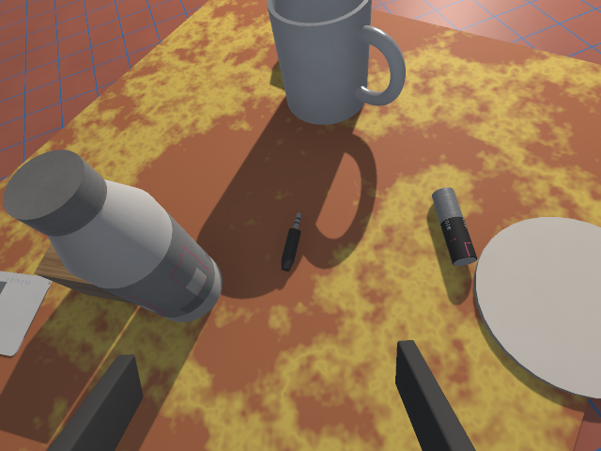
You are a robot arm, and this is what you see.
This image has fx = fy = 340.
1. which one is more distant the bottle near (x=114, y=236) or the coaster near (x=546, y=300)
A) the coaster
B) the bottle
A)
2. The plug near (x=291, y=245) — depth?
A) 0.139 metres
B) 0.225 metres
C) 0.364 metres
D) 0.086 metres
B)
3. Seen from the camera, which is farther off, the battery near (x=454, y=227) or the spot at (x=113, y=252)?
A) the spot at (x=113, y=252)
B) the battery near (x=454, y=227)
B)
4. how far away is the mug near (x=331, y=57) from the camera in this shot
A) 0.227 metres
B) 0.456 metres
A)
